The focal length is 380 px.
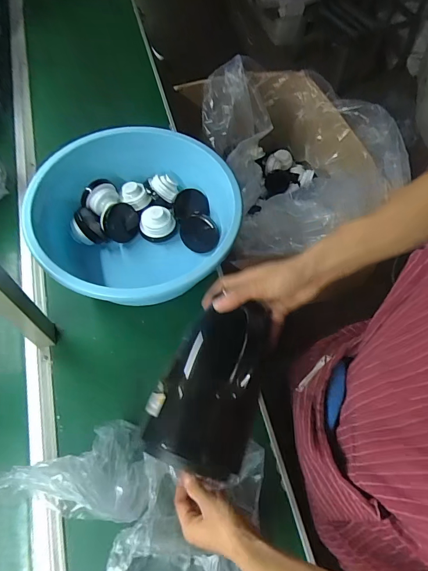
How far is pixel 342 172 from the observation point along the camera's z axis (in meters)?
0.954

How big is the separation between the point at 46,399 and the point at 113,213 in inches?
14.16

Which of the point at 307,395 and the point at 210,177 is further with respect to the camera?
the point at 210,177

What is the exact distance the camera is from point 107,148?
2.391 feet

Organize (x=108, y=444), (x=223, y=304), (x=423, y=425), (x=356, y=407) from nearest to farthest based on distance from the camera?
(x=423, y=425), (x=356, y=407), (x=223, y=304), (x=108, y=444)

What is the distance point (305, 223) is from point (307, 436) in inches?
17.39

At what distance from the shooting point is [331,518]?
1.469 feet

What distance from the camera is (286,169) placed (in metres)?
1.202

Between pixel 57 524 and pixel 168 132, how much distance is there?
667 mm

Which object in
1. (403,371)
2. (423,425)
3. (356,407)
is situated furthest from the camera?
(356,407)

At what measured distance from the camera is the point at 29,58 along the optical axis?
3.322 feet

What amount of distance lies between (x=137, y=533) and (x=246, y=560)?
143 millimetres

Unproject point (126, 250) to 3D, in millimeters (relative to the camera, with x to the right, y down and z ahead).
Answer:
(-173, -70, 756)

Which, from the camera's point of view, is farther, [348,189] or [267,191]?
[267,191]

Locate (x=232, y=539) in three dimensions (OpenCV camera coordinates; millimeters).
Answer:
(21, 289, 433)

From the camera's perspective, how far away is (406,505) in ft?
0.964

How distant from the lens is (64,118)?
1120 millimetres

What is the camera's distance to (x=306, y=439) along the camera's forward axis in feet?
1.527

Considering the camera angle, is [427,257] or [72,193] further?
[72,193]

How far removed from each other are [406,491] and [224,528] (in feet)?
0.809

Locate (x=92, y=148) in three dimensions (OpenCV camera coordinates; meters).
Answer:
(-0.228, -0.256, 0.713)

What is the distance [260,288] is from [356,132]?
692 mm

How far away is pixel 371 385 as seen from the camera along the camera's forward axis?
0.377 meters
